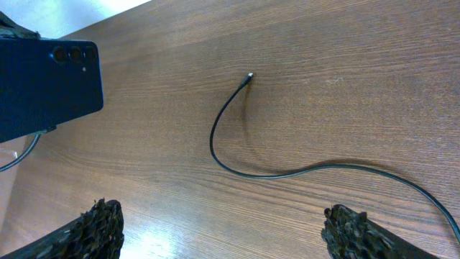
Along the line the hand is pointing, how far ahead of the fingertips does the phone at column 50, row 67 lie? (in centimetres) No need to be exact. 11 cm
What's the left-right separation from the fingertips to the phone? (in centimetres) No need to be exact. left by 14 cm
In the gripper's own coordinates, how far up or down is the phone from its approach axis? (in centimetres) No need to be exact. up by 4 cm
